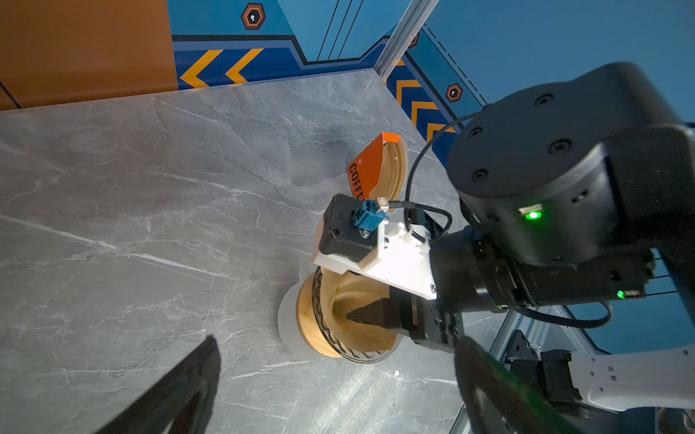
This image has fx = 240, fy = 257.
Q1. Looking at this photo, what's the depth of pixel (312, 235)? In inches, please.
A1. It's about 17.0 inches away.

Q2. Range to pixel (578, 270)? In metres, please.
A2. It's about 0.134 metres away.

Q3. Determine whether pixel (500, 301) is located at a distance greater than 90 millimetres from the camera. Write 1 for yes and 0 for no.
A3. 1

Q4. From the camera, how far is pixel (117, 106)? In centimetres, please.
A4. 37.6 centimetres.

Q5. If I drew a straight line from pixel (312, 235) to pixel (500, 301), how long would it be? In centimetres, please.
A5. My estimate is 31.1 centimetres.

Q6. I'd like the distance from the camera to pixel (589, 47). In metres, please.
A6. I'd estimate 0.478 metres.

